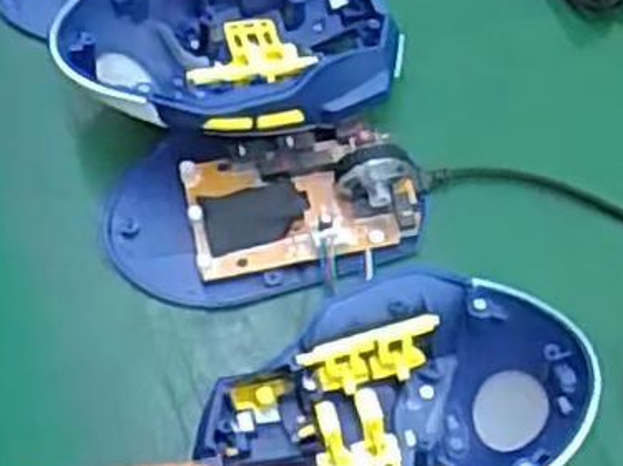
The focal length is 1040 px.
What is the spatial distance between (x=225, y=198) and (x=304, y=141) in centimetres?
3.4

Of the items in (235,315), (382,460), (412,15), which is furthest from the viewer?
(412,15)

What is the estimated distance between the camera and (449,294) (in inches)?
12.91

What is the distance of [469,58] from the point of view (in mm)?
480

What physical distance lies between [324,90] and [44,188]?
0.371ft

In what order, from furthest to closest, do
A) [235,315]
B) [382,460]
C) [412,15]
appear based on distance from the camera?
[412,15]
[235,315]
[382,460]

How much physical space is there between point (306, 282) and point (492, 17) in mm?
168

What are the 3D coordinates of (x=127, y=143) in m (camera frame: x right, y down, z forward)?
(-0.068, -0.033, 0.385)

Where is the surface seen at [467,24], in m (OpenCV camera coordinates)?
(0.070, -0.093, 0.459)

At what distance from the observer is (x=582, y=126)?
19.88 inches

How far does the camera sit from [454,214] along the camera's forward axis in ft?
1.252

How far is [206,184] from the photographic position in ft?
1.203

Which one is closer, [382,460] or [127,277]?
[382,460]

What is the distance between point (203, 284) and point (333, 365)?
0.056 metres

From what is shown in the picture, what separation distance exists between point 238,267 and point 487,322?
0.285 ft

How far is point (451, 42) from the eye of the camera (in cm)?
47.0

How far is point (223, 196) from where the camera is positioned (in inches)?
14.41

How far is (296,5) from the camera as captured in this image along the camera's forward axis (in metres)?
0.387

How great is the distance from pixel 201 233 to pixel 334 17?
99 millimetres

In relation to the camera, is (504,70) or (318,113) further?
(504,70)

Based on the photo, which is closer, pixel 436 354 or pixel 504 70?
pixel 436 354

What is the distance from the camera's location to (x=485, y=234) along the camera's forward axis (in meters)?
0.383

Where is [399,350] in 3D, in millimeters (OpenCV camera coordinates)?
(28, 38, 336)
